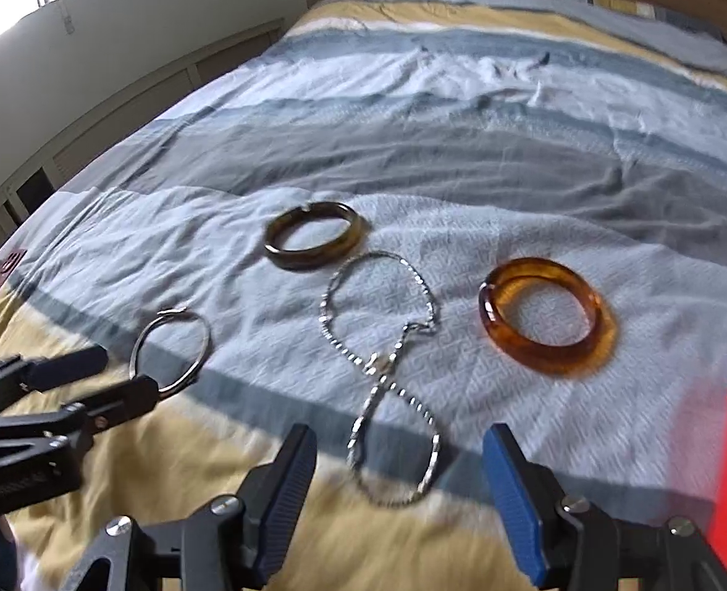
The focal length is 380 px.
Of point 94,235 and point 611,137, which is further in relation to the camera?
point 94,235

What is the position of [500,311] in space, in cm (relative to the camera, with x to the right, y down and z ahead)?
(7.6, 0.8, 20.2)

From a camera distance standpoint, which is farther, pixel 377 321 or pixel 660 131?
pixel 660 131

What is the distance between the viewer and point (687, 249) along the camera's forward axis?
8.20 inches

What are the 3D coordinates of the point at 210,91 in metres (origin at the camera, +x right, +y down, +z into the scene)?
(-0.371, -0.489, 0.756)

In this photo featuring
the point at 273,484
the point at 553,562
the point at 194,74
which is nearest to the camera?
the point at 553,562

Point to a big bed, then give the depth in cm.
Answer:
(467, 120), 38.7 cm

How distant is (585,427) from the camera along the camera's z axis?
0.149 m

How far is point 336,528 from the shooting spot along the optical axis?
0.139 metres

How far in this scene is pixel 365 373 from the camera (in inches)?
7.47

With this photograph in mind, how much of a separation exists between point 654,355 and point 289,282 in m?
0.228

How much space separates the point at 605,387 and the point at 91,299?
40.1cm

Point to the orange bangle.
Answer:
(548, 317)

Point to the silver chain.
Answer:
(387, 367)

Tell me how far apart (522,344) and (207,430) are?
0.573 feet

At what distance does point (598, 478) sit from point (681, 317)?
12.4cm

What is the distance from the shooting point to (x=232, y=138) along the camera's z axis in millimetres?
469

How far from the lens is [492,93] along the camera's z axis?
44.8 cm

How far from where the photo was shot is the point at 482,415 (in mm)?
164

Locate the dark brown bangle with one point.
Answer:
(312, 236)

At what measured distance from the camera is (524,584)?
107 millimetres
